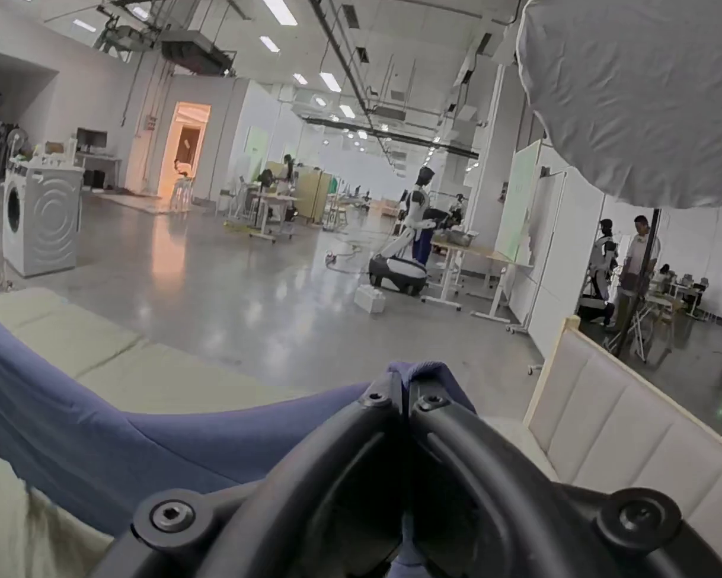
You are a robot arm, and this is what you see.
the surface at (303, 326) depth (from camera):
266.0 cm
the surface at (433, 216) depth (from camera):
400.3 cm
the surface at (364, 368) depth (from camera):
219.0 cm
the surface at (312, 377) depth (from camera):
195.1 cm
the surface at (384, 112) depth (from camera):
681.1 cm
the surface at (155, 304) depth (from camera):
232.3 cm
